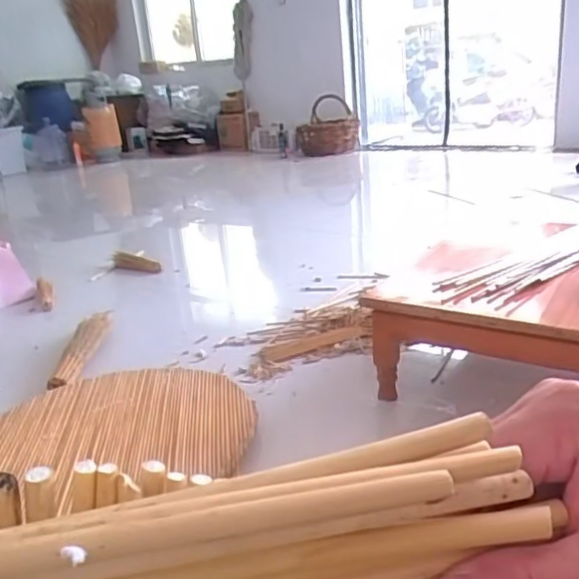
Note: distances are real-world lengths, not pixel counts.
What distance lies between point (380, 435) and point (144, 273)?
1.168 metres

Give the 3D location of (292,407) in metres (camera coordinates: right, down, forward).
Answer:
(0.007, 0.240, 1.225)

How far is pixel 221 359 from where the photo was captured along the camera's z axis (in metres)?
1.453

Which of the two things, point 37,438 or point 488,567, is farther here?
point 37,438

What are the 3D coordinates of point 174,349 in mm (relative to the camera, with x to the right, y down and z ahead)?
(-381, 199, 1995)

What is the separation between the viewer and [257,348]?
1.484m

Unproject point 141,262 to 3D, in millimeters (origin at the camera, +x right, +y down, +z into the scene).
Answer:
(-509, -94, 2075)

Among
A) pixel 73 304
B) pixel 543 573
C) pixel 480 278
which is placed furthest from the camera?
pixel 73 304

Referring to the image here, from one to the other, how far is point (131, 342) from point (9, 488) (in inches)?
74.65

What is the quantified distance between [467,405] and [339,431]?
25.5 cm

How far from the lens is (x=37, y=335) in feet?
6.126

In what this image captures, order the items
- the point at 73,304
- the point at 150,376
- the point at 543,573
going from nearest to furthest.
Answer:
the point at 543,573 → the point at 150,376 → the point at 73,304

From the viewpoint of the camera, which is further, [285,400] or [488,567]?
[285,400]

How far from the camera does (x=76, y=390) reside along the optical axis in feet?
4.293

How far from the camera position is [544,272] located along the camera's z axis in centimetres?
115.3

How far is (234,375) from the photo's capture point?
4.477 feet

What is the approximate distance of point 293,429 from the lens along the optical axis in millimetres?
1186

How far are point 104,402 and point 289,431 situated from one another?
1.286ft

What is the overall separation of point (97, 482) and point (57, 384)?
1.282 metres

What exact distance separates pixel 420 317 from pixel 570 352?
0.250 m

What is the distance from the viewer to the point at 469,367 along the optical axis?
1.278m

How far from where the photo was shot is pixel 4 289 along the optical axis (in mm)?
1883

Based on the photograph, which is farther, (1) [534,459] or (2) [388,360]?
(2) [388,360]
